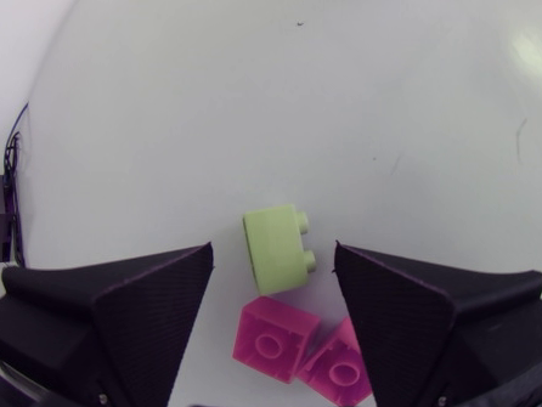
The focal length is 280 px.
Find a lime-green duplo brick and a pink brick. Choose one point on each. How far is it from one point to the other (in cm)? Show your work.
Lime-green duplo brick: pixel (277, 224), depth ≈ 9.7 cm
Pink brick: pixel (277, 327), depth ≈ 10.7 cm
Difference across the image ≈ 4.8 cm
Depth difference = 10.7 − 9.7 = 1.0 cm
Distance = √(difference across the image² + depth difference²) = √(4.8² + 1.0²) = 4.9 cm
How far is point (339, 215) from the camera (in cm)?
11.8
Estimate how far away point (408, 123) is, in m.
0.107
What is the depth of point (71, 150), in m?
0.242
